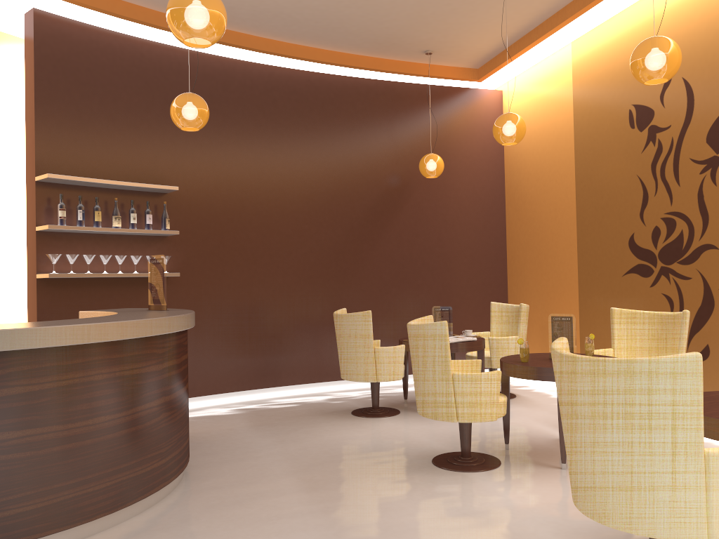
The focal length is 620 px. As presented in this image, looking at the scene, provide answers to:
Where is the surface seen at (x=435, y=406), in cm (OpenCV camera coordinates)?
(51, 91, 413)

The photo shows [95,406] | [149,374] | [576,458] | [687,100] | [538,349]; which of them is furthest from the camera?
[538,349]

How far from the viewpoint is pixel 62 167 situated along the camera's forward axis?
5.73 metres

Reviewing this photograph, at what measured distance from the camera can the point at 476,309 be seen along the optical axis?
8130 millimetres

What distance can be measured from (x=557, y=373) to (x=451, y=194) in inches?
225

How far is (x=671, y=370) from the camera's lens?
212 cm

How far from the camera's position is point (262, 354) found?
23.0 feet

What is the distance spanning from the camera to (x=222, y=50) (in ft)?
22.6

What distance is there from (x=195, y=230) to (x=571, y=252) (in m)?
4.12

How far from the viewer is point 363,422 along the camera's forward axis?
5.68 m

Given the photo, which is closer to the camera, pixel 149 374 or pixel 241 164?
pixel 149 374

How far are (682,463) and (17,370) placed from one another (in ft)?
9.32

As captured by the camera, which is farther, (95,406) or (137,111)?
(137,111)

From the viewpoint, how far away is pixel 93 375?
3.21 meters

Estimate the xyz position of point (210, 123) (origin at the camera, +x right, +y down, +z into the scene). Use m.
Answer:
(-1.61, -1.59, 6.76)

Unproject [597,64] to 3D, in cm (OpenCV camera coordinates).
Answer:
(247, -212, 646)

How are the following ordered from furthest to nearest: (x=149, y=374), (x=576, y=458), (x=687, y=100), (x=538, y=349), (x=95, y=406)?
(x=538, y=349), (x=687, y=100), (x=149, y=374), (x=95, y=406), (x=576, y=458)

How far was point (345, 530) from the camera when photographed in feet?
10.5

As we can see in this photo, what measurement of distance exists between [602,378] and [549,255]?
5280 millimetres

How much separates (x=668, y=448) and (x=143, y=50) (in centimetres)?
601

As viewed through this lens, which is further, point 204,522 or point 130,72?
point 130,72

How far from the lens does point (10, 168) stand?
6.11m

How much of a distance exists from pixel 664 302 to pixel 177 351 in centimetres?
426
